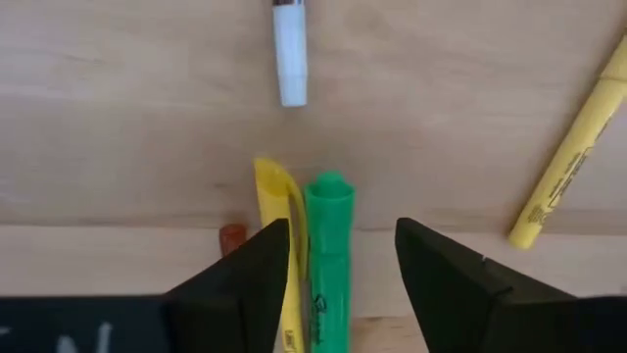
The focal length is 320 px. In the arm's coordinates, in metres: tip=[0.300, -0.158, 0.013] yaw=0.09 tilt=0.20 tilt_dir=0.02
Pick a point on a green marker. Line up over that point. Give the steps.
Green marker: pixel (328, 256)
Where the gripper would land: (339, 224)
Error right in the picture ≈ -0.003 m
Error up in the picture ≈ -0.014 m
Picture right, in the arm's axes = (cos(yaw), sin(yaw)) = (cos(0.09), sin(0.09)) = (0.996, 0.090)
Picture up, in the arm's axes = (-sin(yaw), cos(yaw)) = (-0.090, 0.996)
Move = error right × picture right + error up × picture up = -0.003 × (0.996, 0.090) + (-0.014) × (-0.090, 0.996) = (-0.002, -0.014) m
Goal = tip + move = (0.300, -0.158) + (-0.002, -0.014) = (0.298, -0.172) m
Distance to move = √((-0.002)² + (-0.014)²) = 0.014 m
Lined up before moving (within 0.02 m)? 0.014 < 0.02, so yes
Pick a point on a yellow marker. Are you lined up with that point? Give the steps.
Yellow marker: pixel (276, 210)
Where the gripper would land: (339, 224)
Error right in the picture ≈ -0.022 m
Error up in the picture ≈ 0.005 m
Picture right, in the arm's axes = (cos(yaw), sin(yaw)) = (cos(0.09), sin(0.09)) = (0.996, 0.090)
Picture up, in the arm's axes = (-sin(yaw), cos(yaw)) = (-0.090, 0.996)
Move = error right × picture right + error up × picture up = -0.022 × (0.996, 0.090) + 0.005 × (-0.090, 0.996) = (-0.022, 0.003) m
Goal = tip + move = (0.300, -0.158) + (-0.022, 0.003) = (0.278, -0.155) m
Distance to move = √((-0.022)² + 0.003²) = 0.022 m
Lined up (within 0.02 m)? 0.022 ≥ 0.02, so no
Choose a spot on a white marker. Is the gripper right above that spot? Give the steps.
White marker: pixel (289, 53)
Where the gripper would land: (339, 224)
Error right in the picture ≈ -0.015 m
Error up in the picture ≈ 0.059 m
Picture right, in the arm's axes = (cos(yaw), sin(yaw)) = (cos(0.09), sin(0.09)) = (0.996, 0.090)
Picture up, in the arm's axes = (-sin(yaw), cos(yaw)) = (-0.090, 0.996)
Move = error right × picture right + error up × picture up = -0.015 × (0.996, 0.090) + 0.059 × (-0.090, 0.996) = (-0.020, 0.057) m
Goal = tip + move = (0.300, -0.158) + (-0.020, 0.057) = (0.280, -0.101) m
Distance to move = √((-0.020)² + 0.057²) = 0.060 m
Lined up (within 0.02 m)? 0.060 ≥ 0.02, so no
